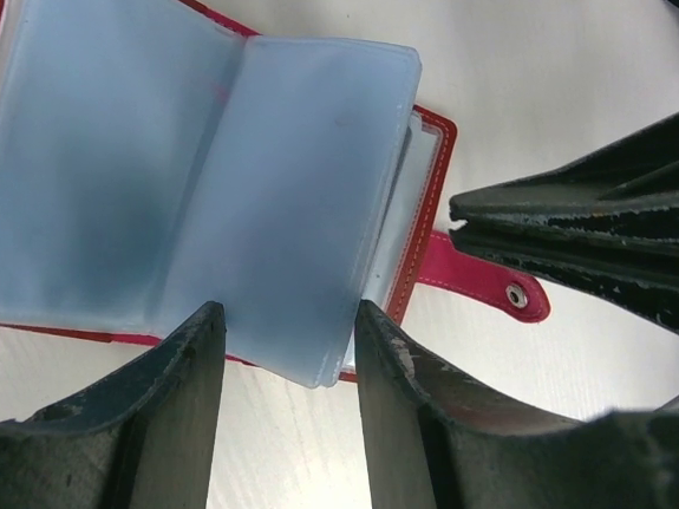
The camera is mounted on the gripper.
The distance from the camera to the surface at (76, 183) is 13.4 cm.
From where the picture was taken, the surface at (359, 448) is about 20.6 cm away.
The surface at (326, 82) sits 13.6 cm from the camera.
The surface at (247, 123) has a depth from the camera of 14.5 cm.
